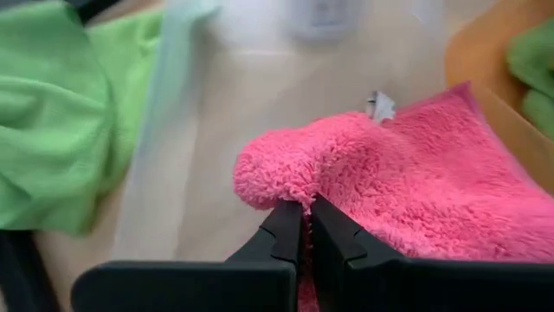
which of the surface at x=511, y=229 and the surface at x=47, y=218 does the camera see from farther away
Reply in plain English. Given the surface at x=511, y=229 and the surface at x=47, y=218, the farther one from the lens is the surface at x=47, y=218.
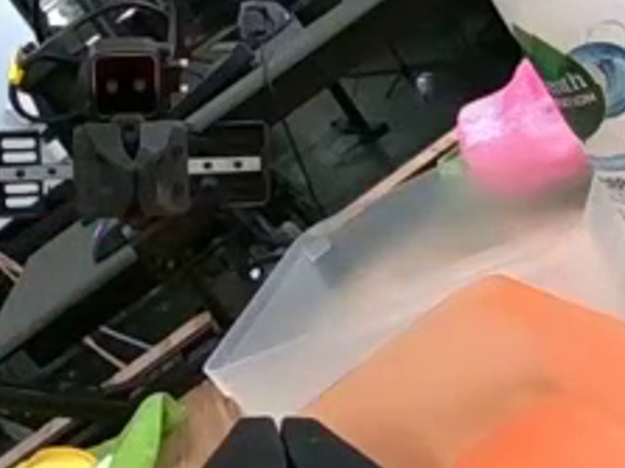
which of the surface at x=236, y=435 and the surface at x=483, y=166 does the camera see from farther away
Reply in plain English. Given the surface at x=236, y=435 and the surface at x=483, y=166, the farther one from the lens is the surface at x=483, y=166.
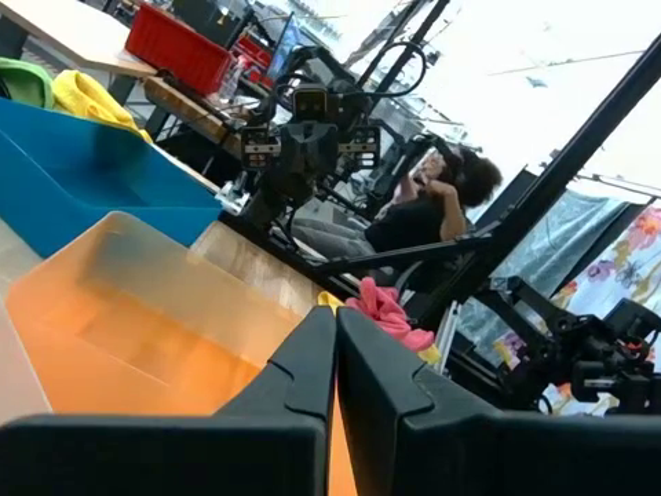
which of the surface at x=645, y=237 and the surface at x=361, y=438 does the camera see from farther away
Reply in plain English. Given the surface at x=645, y=237 and the surface at x=361, y=438, the farther one from the lens is the surface at x=645, y=237.
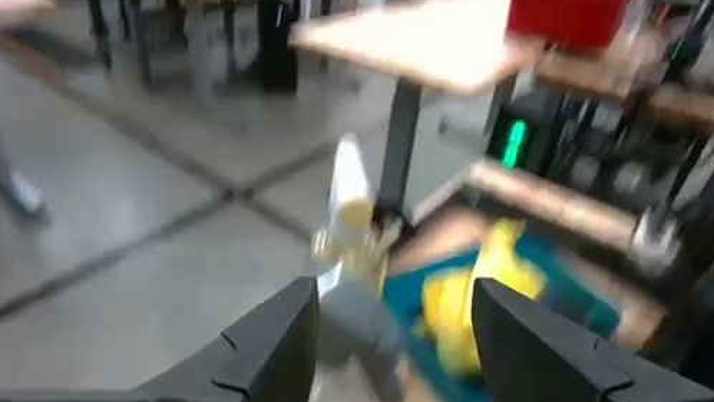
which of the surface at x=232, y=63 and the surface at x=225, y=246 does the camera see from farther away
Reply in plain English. Given the surface at x=232, y=63 and the surface at x=225, y=246, the farther one from the lens is the surface at x=232, y=63.
